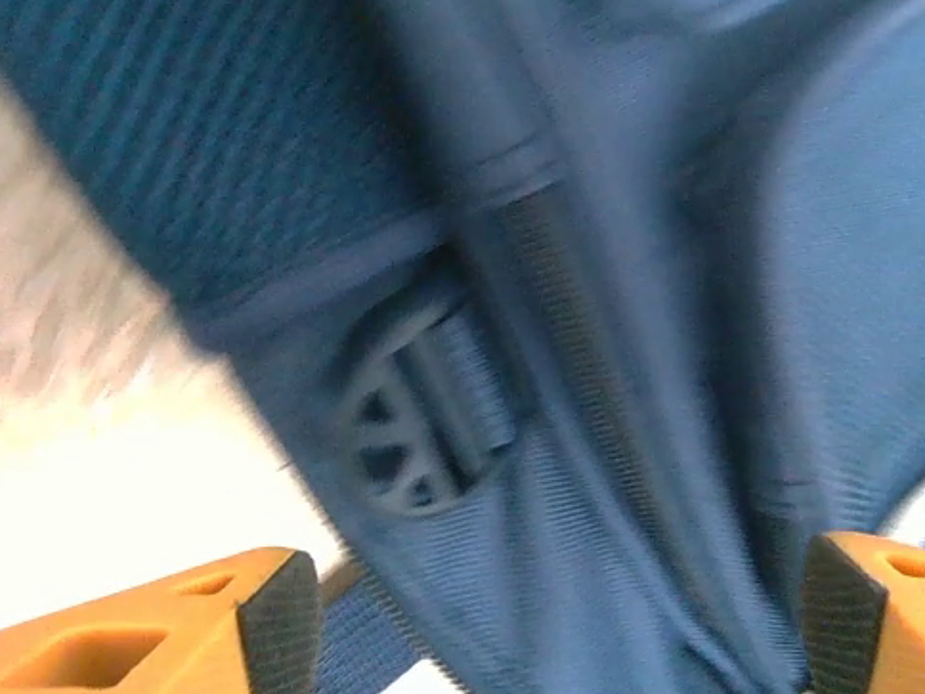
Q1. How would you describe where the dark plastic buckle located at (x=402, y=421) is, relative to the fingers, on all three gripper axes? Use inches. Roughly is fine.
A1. left by 1, up by 0, forward by 1

